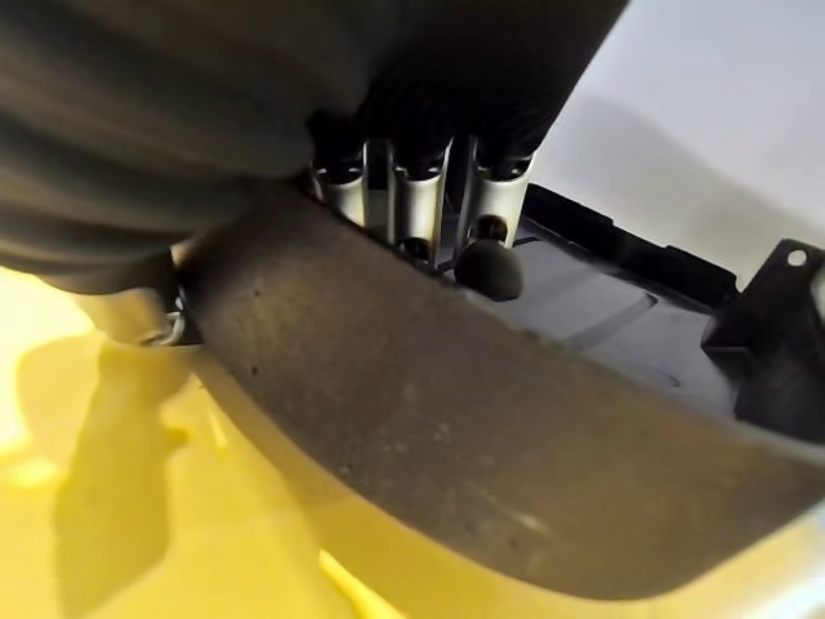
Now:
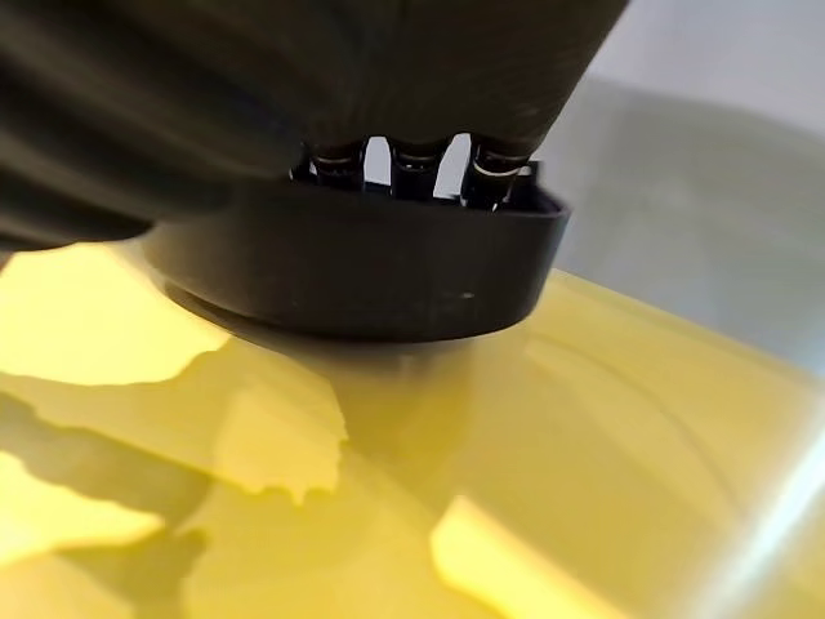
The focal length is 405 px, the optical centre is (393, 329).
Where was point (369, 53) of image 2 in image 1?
on the gripper
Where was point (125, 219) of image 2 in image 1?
on the gripper
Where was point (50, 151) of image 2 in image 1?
on the gripper
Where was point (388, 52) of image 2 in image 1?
on the gripper
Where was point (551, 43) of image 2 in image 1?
on the gripper
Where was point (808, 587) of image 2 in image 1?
out of view
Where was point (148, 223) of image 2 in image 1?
on the gripper
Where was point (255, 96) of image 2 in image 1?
on the gripper
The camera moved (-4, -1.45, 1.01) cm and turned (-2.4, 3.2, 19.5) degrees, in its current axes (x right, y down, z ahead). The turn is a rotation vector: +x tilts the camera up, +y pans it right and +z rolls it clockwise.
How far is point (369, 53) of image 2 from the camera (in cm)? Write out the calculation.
In image 1: it moves with the camera, so can't triangulate
Depth by eye ≈ 6.7 cm
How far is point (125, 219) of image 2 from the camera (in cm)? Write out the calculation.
In image 1: it moves with the camera, so can't triangulate
Depth by eye ≈ 6.8 cm
